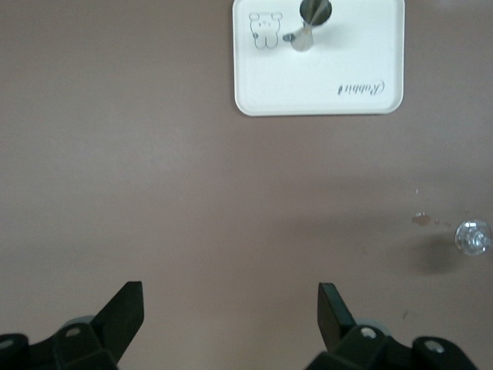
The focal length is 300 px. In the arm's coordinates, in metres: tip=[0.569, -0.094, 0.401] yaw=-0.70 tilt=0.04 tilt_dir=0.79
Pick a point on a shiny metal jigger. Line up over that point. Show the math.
Shiny metal jigger: at (316, 11)
Going straight down, the gripper lands at: (243, 211)
Error right in the image ≈ 0.116 m
Error up in the image ≈ 0.307 m
Image right, in the arm's axes = (cos(yaw), sin(yaw)) = (cos(-0.70), sin(-0.70)) = (0.765, -0.644)
Image up, in the arm's axes = (-sin(yaw), cos(yaw)) = (0.644, 0.765)
Move = error right × image right + error up × image up = 0.116 × (0.765, -0.644) + 0.307 × (0.644, 0.765) = (0.286, 0.160) m
New position = tip + move = (0.569, -0.094) + (0.286, 0.160) = (0.855, 0.066) m
Distance to move = √(0.286² + 0.160²) = 0.328 m
Lined up already (within 0.02 m)? 0.328 ≥ 0.02, so no
